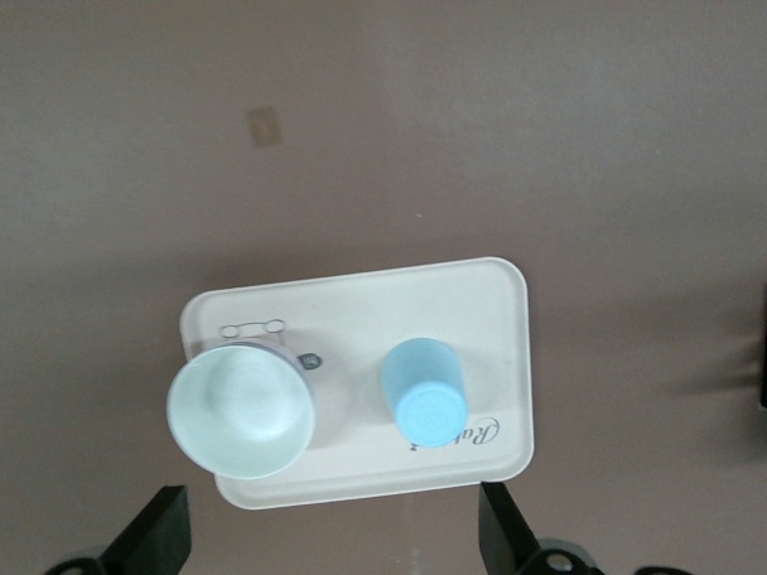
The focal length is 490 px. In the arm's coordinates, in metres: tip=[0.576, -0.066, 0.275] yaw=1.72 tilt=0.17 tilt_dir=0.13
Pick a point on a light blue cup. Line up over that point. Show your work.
Light blue cup: pixel (424, 391)
Going straight down, the gripper lands at: (355, 296)
Gap right in the image ≈ 0.052 m
Gap up in the image ≈ -0.053 m
Image right, in the arm's axes = (cos(yaw), sin(yaw)) = (cos(1.72), sin(1.72)) = (-0.149, 0.989)
Image up, in the arm's axes = (-sin(yaw), cos(yaw)) = (-0.989, -0.149)
Move = gap right × image right + gap up × image up = 0.052 × (-0.149, 0.989) + (-0.053) × (-0.989, -0.149) = (0.045, 0.059) m
Goal = tip + move = (0.576, -0.066) + (0.045, 0.059) = (0.621, -0.007) m
Length of the move = √(0.045² + 0.059²) = 0.074 m
Lined up before moving (within 0.02 m)? 0.074 ≥ 0.02, so no
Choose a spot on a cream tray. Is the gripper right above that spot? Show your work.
Cream tray: pixel (338, 303)
Going straight down, the gripper lands at: (355, 296)
Gap right in the image ≈ -0.015 m
Gap up in the image ≈ -0.006 m
Image right, in the arm's axes = (cos(yaw), sin(yaw)) = (cos(1.72), sin(1.72)) = (-0.149, 0.989)
Image up, in the arm's axes = (-sin(yaw), cos(yaw)) = (-0.989, -0.149)
Move = gap right × image right + gap up × image up = -0.015 × (-0.149, 0.989) + (-0.006) × (-0.989, -0.149) = (0.008, -0.014) m
Goal = tip + move = (0.576, -0.066) + (0.008, -0.014) = (0.584, -0.080) m
Length of the move = √(0.008² + (-0.014)²) = 0.016 m
Lined up (within 0.02 m)? 0.016 < 0.02, so yes
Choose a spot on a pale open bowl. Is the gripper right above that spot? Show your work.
Pale open bowl: pixel (240, 411)
Going straight down, the gripper lands at: (355, 296)
Gap right in the image ≈ -0.107 m
Gap up in the image ≈ -0.100 m
Image right, in the arm's axes = (cos(yaw), sin(yaw)) = (cos(1.72), sin(1.72)) = (-0.149, 0.989)
Image up, in the arm's axes = (-sin(yaw), cos(yaw)) = (-0.989, -0.149)
Move = gap right × image right + gap up × image up = -0.107 × (-0.149, 0.989) + (-0.100) × (-0.989, -0.149) = (0.115, -0.091) m
Goal = tip + move = (0.576, -0.066) + (0.115, -0.091) = (0.691, -0.157) m
Length of the move = √(0.115² + (-0.091)²) = 0.147 m
Lined up (within 0.02 m)? 0.147 ≥ 0.02, so no
